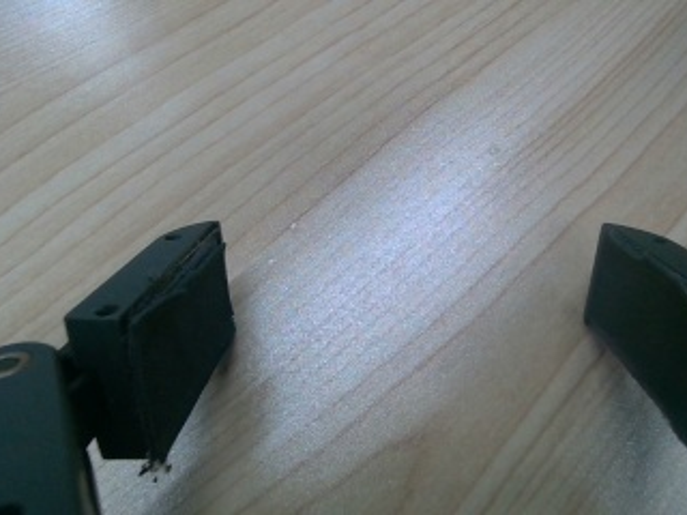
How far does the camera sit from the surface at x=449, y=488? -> 89 mm
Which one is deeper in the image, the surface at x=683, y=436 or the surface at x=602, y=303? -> the surface at x=602, y=303
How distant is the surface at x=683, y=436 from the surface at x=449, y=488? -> 43 mm
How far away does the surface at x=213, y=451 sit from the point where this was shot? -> 94 mm
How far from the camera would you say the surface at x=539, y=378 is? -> 96 mm
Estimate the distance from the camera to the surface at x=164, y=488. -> 92 mm
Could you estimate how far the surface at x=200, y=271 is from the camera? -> 81 mm
